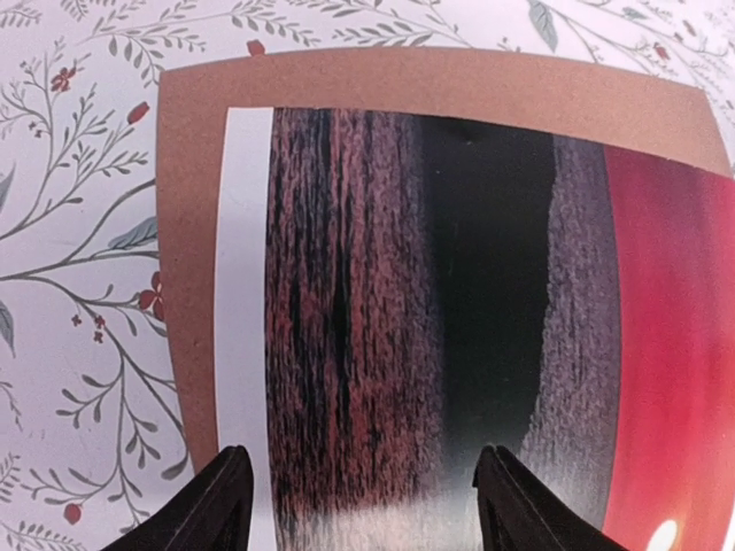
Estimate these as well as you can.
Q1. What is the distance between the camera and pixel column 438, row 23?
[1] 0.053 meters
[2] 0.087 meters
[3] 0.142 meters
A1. [3]

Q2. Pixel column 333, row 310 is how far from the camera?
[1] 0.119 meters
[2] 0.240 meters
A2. [1]

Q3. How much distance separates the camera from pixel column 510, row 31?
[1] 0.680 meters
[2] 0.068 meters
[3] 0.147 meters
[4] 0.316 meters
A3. [3]

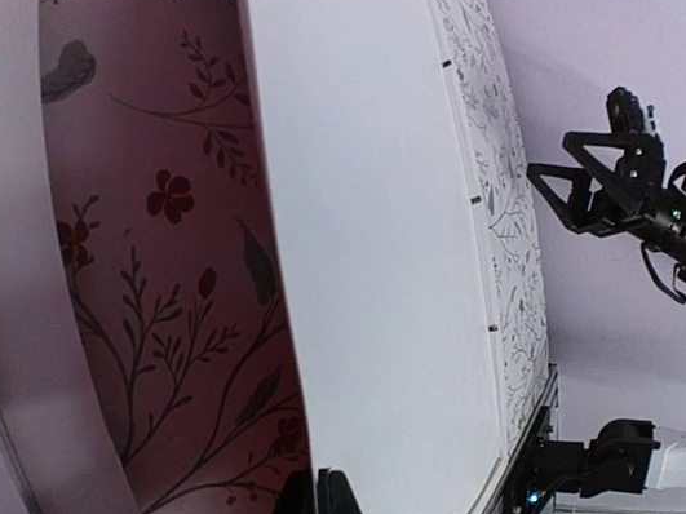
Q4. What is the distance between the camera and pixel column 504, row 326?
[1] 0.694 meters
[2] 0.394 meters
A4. [2]

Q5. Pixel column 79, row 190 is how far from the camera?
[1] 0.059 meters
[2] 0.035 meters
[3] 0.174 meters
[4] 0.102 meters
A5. [4]

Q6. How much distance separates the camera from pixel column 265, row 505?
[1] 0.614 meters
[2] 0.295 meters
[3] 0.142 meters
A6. [3]

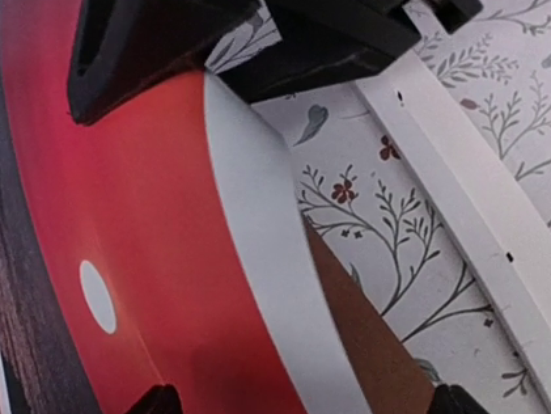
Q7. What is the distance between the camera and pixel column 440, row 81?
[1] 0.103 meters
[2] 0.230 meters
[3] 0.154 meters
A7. [2]

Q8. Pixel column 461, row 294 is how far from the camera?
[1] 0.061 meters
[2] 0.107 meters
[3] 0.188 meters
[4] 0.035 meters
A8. [3]

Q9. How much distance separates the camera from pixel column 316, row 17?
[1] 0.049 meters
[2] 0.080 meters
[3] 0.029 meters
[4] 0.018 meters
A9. [2]

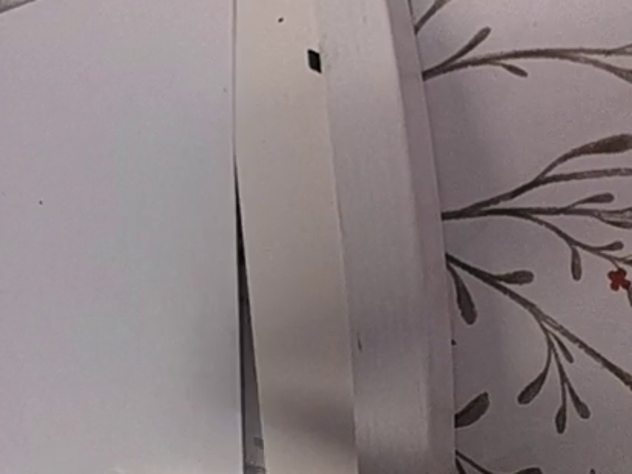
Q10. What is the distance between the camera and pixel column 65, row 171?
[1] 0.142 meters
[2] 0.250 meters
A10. [1]

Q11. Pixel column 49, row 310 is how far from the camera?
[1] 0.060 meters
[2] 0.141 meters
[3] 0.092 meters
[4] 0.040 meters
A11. [2]

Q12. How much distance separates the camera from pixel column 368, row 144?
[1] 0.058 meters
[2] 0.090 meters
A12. [2]

